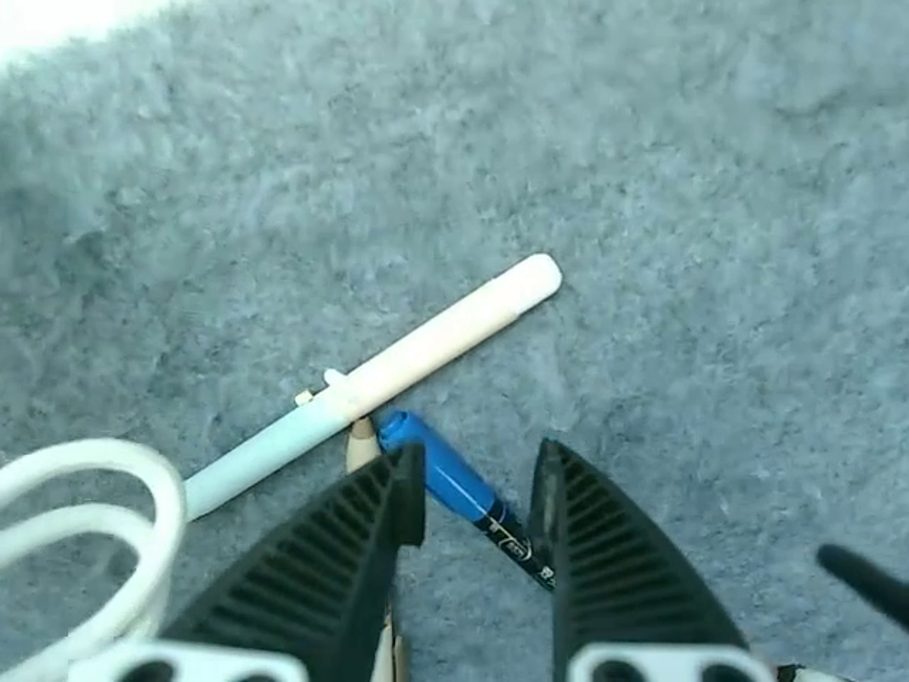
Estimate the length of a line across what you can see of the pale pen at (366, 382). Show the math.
Physical span ≈ 1.2 cm
Endpoints: (357, 367), (380, 404)
Span in pixels = √((380 - 357)² + (404 - 367)²) = 44 px
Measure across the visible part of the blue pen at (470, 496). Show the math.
Physical span ≈ 1.3 cm
Endpoints: (456, 513), (485, 481)
Span in pixels = √((485 - 456)² + (513 - 481)²) = 43 px
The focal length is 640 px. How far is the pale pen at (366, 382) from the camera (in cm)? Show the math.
Depth = focal length × physical span / span in pixels = 640 × 1.2 / 44 = 17.5 cm
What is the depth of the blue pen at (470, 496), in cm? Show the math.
Depth = focal length × physical span / span in pixels = 640 × 1.3 / 43 = 19.3 cm
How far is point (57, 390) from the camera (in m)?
0.186
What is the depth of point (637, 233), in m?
0.166
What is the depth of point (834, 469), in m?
0.193
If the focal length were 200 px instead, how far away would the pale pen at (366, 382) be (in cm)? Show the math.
Depth = focal length × physical span / span in pixels = 200 × 1.2 / 44 = 5.5 cm
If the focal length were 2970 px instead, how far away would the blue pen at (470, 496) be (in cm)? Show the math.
Depth = focal length × physical span / span in pixels = 2970 × 1.3 / 43 = 89.8 cm
